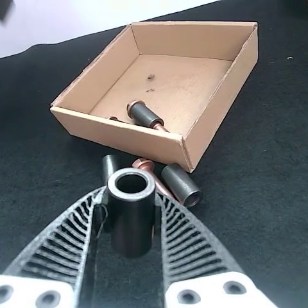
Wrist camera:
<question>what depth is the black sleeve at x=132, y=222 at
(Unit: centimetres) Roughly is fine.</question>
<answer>12 cm.</answer>
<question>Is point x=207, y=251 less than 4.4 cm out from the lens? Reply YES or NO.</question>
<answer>NO</answer>
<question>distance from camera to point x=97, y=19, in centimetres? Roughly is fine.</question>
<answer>It's 45 cm away.</answer>
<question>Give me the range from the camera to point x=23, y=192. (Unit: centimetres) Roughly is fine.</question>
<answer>29 cm from the camera.</answer>
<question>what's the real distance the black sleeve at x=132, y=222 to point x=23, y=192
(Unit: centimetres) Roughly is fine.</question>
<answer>It's about 21 cm.</answer>
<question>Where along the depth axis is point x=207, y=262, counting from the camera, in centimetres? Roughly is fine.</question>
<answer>9 cm from the camera.</answer>
